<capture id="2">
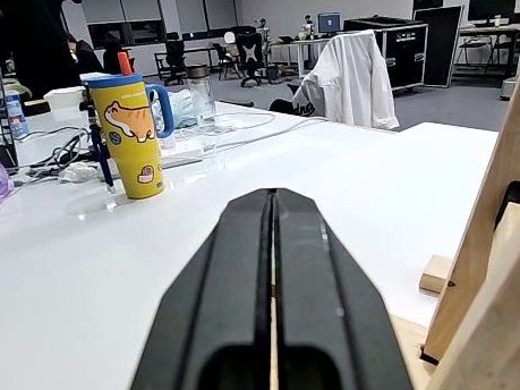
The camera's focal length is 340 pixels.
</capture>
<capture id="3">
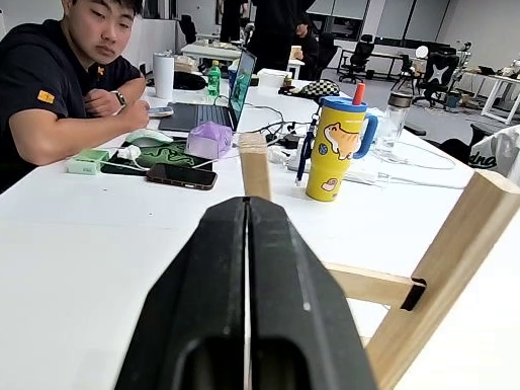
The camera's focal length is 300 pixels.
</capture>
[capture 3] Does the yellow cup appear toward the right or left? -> Right
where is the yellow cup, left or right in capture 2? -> Left
